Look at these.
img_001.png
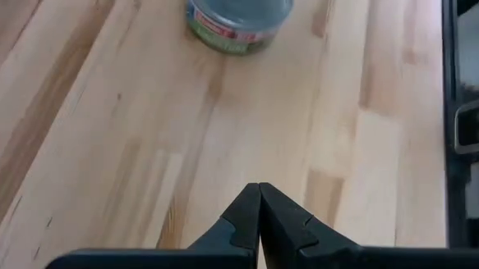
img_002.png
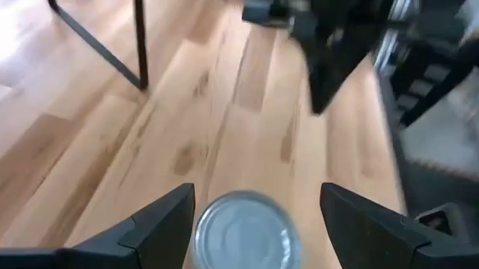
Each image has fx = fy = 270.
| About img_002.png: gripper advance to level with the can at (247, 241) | 7.4 cm. |
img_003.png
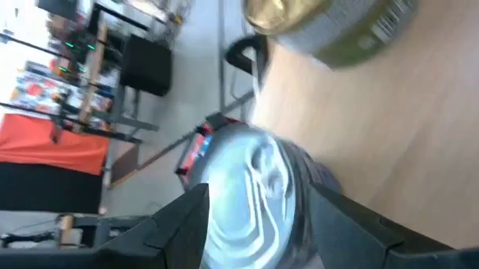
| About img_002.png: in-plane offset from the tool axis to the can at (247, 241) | Left: 0.2 cm, then down: 8.3 cm. |
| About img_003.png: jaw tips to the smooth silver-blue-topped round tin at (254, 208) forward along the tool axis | 1.4 cm. |
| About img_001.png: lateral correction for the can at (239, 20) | Left: 0.9 cm. |
